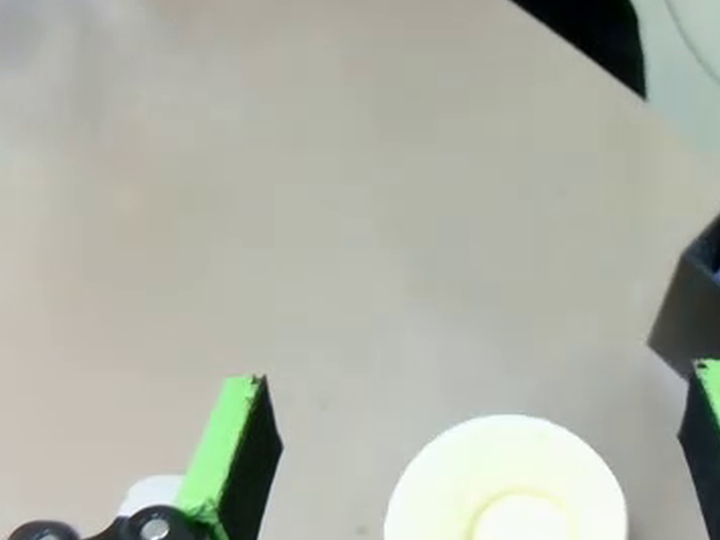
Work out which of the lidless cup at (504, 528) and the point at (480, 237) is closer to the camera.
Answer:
lidless cup at (504, 528)
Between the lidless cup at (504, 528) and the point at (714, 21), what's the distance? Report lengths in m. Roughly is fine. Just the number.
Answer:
1.58
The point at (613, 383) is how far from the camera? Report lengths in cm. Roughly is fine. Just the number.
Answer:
42
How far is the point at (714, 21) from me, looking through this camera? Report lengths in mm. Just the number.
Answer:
1483
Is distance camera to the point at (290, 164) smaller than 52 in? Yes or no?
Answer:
Yes
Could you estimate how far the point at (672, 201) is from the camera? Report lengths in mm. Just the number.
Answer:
456
